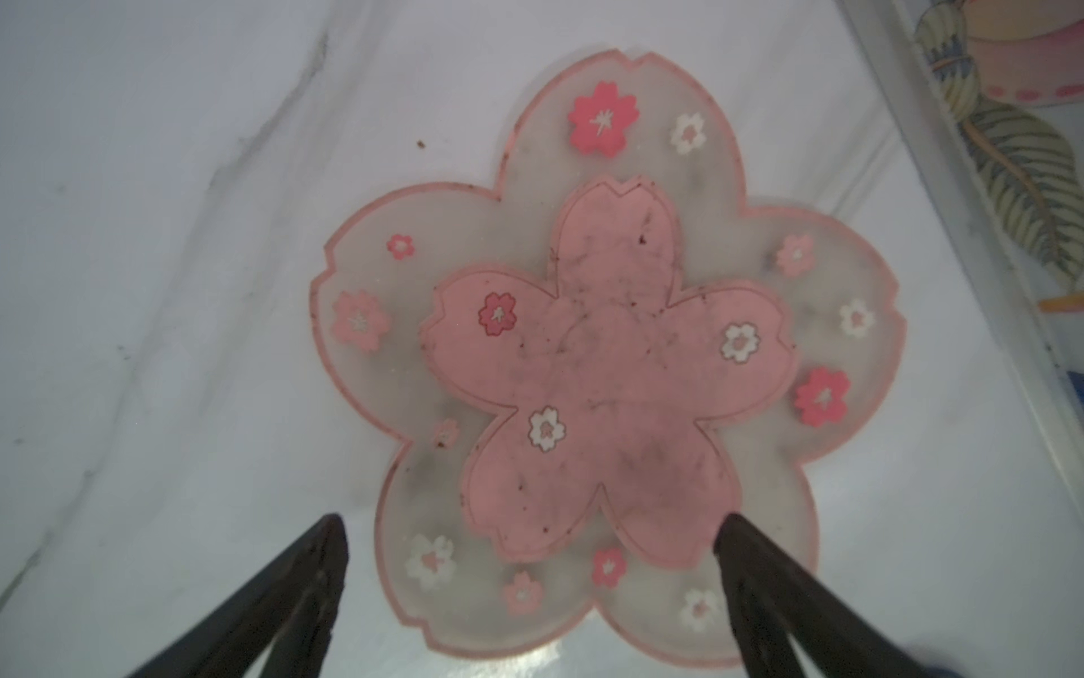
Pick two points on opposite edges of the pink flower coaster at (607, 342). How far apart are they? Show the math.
Physical size ≈ 14.3 cm
Opposite edges: (389, 601), (760, 207)
Size in pixels = sqrt((760 - 389)^2 + (601 - 207)^2) = 541 px
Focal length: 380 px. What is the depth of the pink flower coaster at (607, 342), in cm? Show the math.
Depth = focal length * physical size / size in pixels = 380 * 14.3 / 541 = 10.0 cm
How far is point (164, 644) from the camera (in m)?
0.10
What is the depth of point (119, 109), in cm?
10.2
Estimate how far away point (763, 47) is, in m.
0.10
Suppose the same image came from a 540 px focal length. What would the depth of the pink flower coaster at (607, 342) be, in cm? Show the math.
Depth = focal length * physical size / size in pixels = 540 * 14.3 / 541 = 14.3 cm
